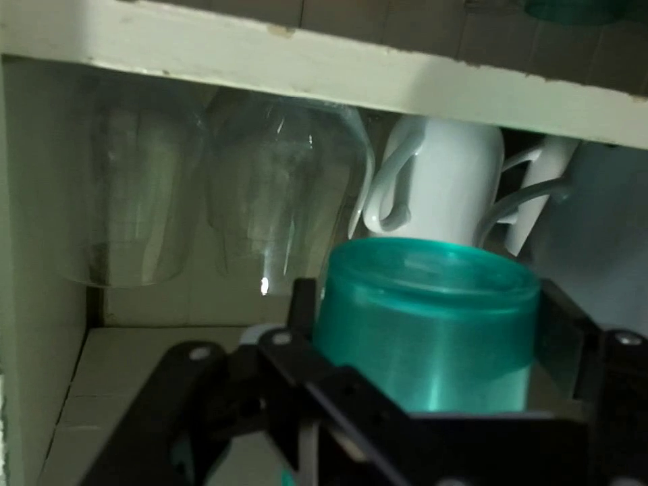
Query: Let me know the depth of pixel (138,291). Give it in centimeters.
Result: about 49.7 cm
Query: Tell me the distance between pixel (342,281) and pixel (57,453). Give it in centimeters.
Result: about 30.4 cm
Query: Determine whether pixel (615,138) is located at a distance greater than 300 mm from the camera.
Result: no
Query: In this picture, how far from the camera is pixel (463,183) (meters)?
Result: about 0.312 m
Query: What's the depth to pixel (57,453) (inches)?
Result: about 13.6 in
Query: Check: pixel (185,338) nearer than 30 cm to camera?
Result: no
